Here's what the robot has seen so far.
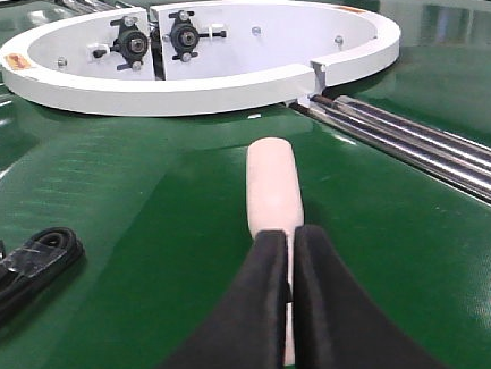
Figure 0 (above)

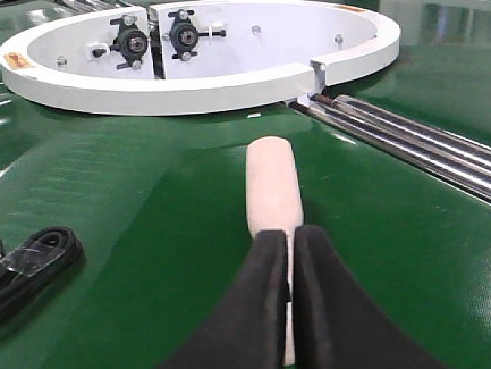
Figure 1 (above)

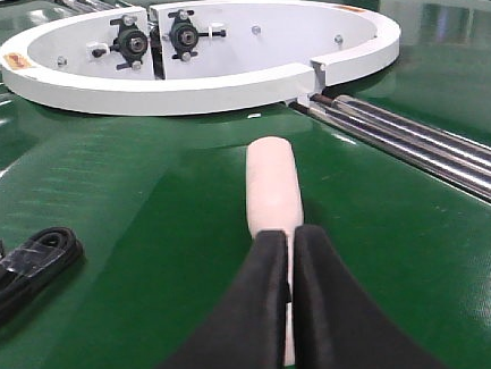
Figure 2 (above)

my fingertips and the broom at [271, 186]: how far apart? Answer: Around 28.1 cm.
